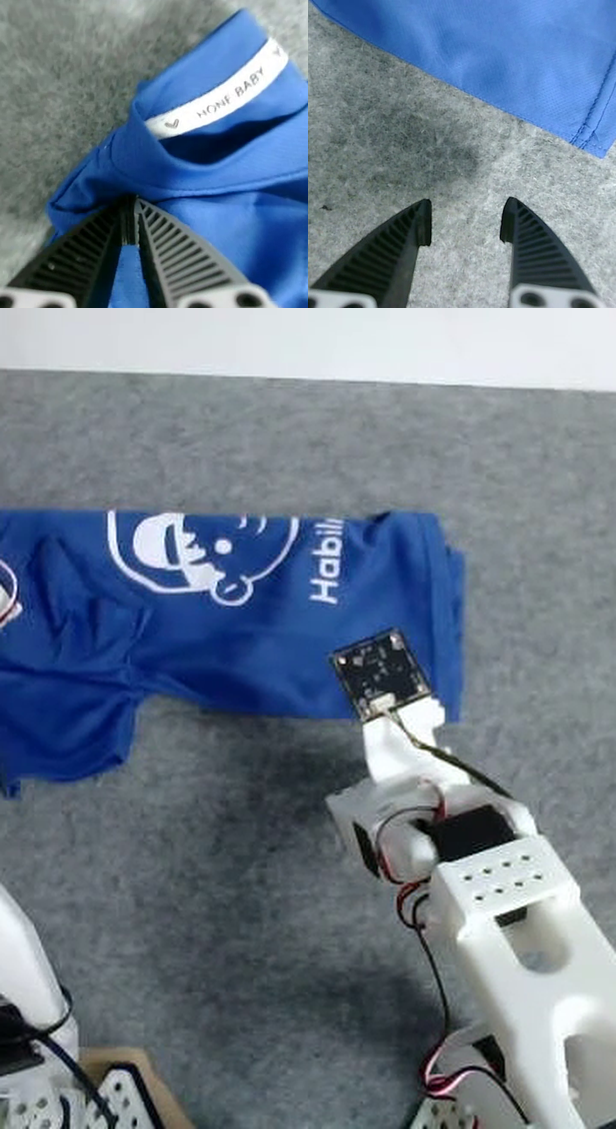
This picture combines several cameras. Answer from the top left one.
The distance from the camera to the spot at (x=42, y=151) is 12.0 cm.
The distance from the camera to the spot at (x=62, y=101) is 12.1 cm.
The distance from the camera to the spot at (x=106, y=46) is 12.3 cm.
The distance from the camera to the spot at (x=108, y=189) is 12.4 cm.
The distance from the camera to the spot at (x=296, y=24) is 13.9 cm.
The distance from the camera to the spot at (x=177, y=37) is 12.9 cm.
